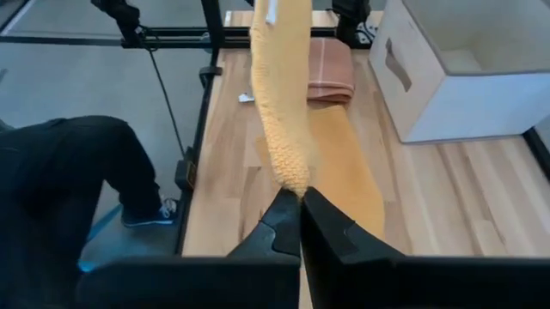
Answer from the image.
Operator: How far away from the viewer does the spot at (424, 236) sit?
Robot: 20 inches
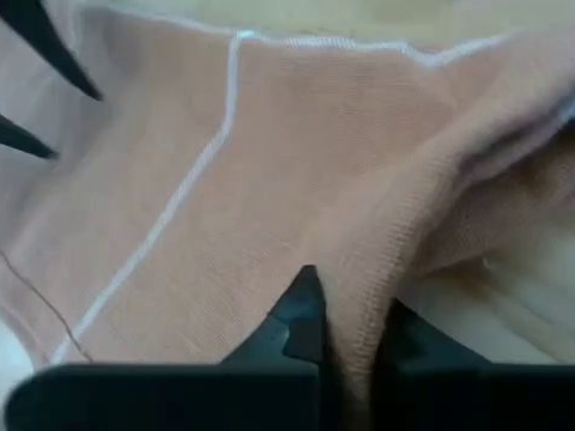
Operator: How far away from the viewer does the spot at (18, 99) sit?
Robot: 11 inches
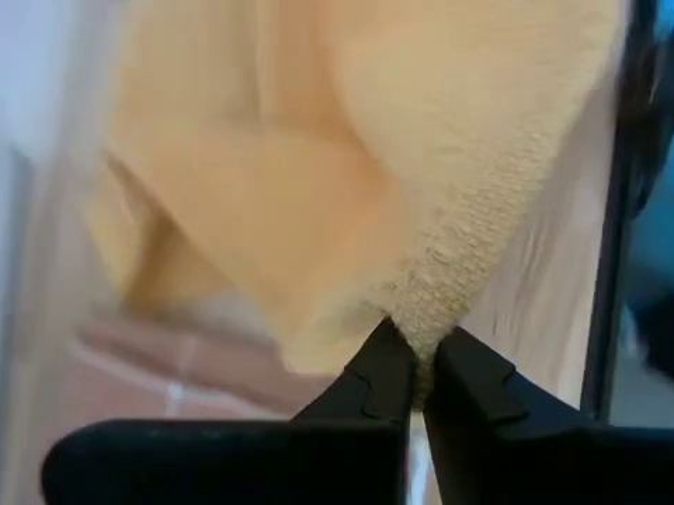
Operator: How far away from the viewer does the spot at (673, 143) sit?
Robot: 11 inches
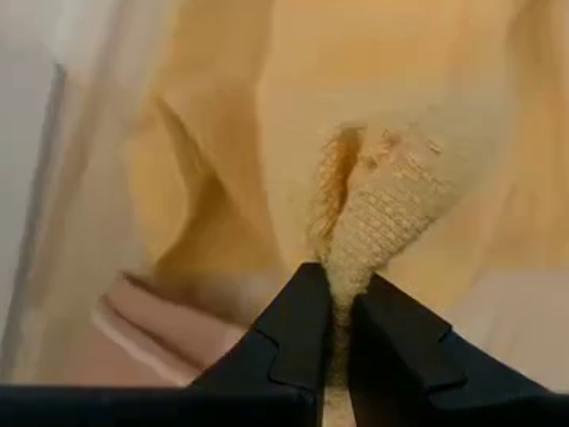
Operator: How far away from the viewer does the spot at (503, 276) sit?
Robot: 11 inches
